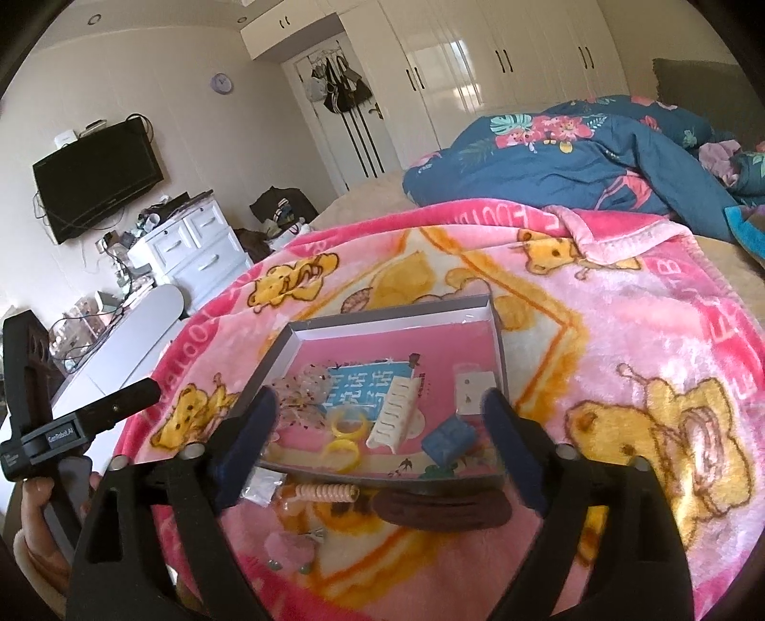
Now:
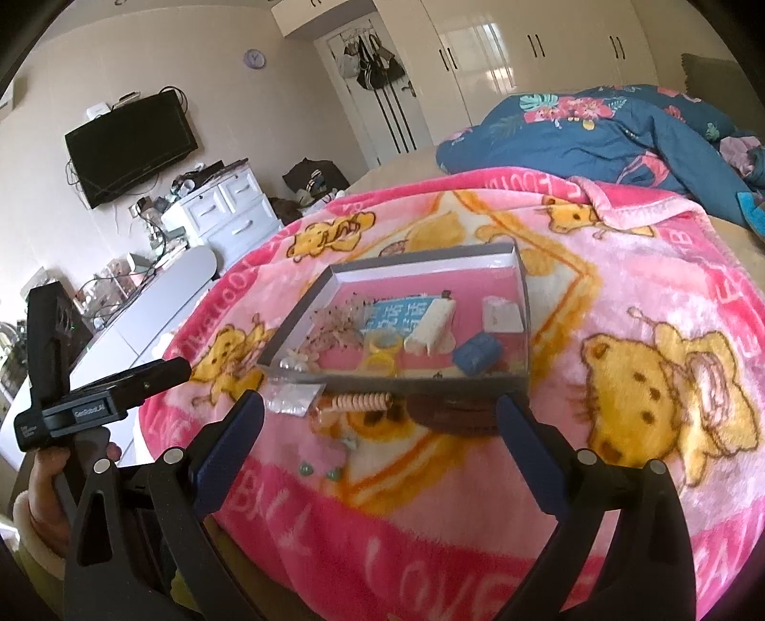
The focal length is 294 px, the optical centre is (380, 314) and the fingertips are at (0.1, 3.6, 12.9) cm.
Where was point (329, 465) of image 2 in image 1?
[297, 563]
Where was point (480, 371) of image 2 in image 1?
[452, 460]
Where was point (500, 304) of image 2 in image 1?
[474, 373]
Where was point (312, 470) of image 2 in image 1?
[280, 566]
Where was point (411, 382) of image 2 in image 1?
[377, 477]
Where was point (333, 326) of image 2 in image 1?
[293, 401]
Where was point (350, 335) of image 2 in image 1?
[310, 412]
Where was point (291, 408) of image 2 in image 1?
[254, 495]
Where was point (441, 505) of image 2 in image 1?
[416, 602]
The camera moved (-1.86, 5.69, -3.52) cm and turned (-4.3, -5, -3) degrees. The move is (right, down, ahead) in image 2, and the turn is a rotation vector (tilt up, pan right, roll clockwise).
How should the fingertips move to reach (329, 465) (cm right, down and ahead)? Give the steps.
In image 1: (297, 563)
Lens distortion: too large to triangulate
Depth: about 21.6 cm
Right of the camera: about -4.1 cm
Down from the camera: about 12.4 cm
From the fingertips = (right, down, depth) - fingertips = (-4.1, 12.4, 21.6) - (0.1, 3.6, 12.9) = (-4.2, 8.8, 8.7) cm
If I closed now, would that point be between the fingertips? no
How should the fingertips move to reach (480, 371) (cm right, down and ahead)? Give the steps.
In image 1: (452, 460)
Lens distortion: too large to triangulate
Depth: about 25.4 cm
Right of the camera: about 9.2 cm
Down from the camera: about 5.3 cm
From the fingertips = (right, down, depth) - fingertips = (9.2, 5.3, 25.4) - (0.1, 3.6, 12.9) = (9.1, 1.7, 12.5) cm
If I closed now, would that point be between the fingertips? no
